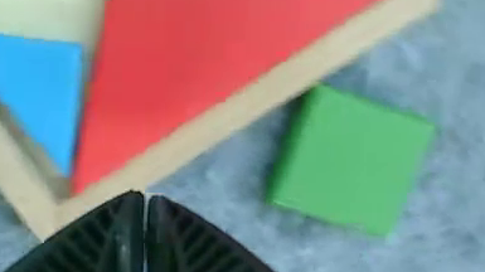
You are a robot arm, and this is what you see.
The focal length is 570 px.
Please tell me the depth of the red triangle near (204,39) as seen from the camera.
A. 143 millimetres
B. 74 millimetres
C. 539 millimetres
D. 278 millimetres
A
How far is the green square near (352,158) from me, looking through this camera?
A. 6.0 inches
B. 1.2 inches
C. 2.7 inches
A
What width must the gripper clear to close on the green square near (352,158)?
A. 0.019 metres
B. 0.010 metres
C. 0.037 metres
C
